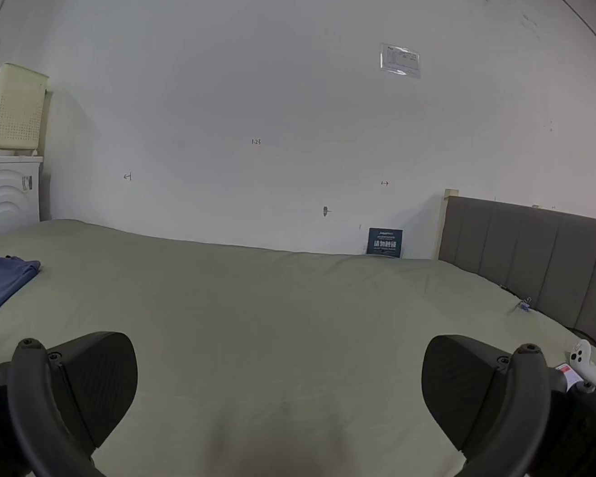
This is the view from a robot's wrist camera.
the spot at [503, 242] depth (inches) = 27
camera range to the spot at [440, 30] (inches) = 38
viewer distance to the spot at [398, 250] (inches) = 47
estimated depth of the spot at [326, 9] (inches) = 36
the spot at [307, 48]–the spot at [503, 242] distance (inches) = 45
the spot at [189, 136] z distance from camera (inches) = 40
